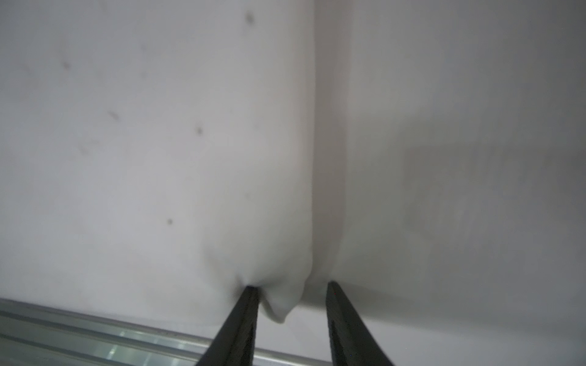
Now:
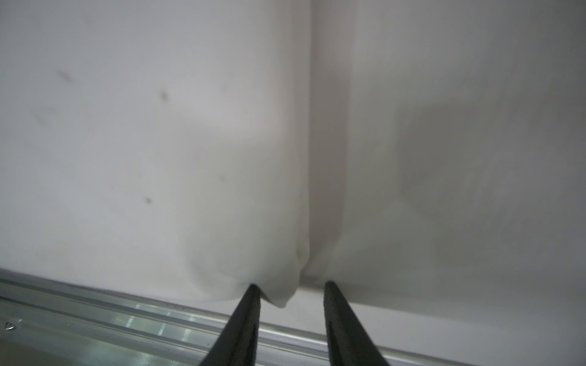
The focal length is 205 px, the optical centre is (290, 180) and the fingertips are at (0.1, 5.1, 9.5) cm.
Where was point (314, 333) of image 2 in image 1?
[312, 358]
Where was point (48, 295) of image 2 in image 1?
[31, 325]
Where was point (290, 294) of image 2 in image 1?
[290, 308]
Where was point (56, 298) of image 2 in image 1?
[38, 327]
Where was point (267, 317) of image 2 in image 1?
[261, 342]
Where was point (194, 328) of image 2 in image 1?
[183, 358]
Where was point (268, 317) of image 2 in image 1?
[263, 341]
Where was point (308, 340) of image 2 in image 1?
[303, 362]
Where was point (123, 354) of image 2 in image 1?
out of view
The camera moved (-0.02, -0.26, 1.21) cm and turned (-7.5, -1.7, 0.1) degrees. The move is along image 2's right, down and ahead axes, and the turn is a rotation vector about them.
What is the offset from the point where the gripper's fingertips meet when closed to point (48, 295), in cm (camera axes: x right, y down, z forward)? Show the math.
In image 1: (31, 325)
Lens distortion: small
Without the rotation = (31, 325) rotated by (7.5, 1.7, -0.1) degrees = (65, 284)
Parallax in x = 65 - 48 = 17 px
Pixels from centre = 65 - 290 = -225 px
Depth = (focal length * move right - pixels from centre * move ahead) / parallax = (205 * (-0.02) - (-225) * 1.21) / 17 = (-4.1 - (-272.25)) / 17 = 268.15 / 17 = 15.8 cm
Right of the camera: about -18.6 cm
Down from the camera: about 8.3 cm
Offset = (right, down, depth) - fingertips = (-18.6, 8.3, 15.8) - (0.1, 5.1, 9.5) = (-18.7, 3.2, 6.3) cm
Between the fingers? no
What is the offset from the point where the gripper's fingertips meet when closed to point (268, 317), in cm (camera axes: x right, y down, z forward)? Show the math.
In image 1: (263, 341)
Lens distortion: small
Without the rotation = (263, 341) rotated by (7.5, 1.7, -0.1) degrees = (271, 301)
Parallax in y = 301 - 317 = -16 px
Pixels from centre = 301 - 180 = 121 px
Depth = (focal length * move down - pixels from centre * move ahead) / parallax = (205 * (-0.26) - 121 * 1.21) / (-16) = (-53.3 - 146.41) / (-16) = -199.71 / (-16) = 12.5 cm
Right of the camera: about -1.3 cm
Down from the camera: about 7.8 cm
Offset = (right, down, depth) - fingertips = (-1.3, 7.8, 12.5) - (0.1, 5.1, 9.5) = (-1.4, 2.7, 3.0) cm
Between the fingers? no
